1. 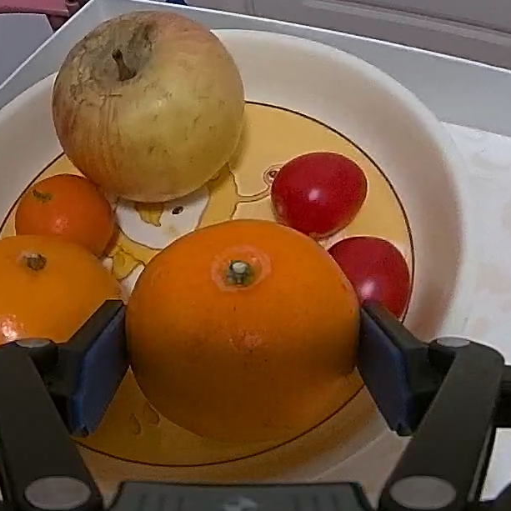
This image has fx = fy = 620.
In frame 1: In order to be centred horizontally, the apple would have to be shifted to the right.
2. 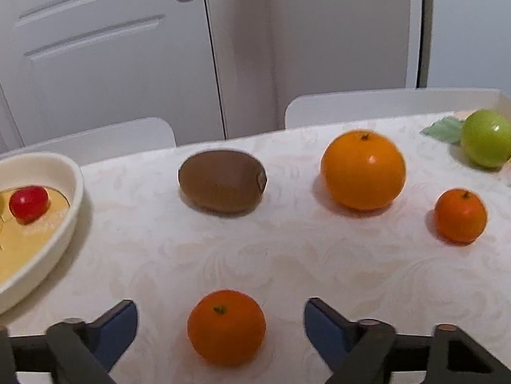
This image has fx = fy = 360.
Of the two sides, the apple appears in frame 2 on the right.
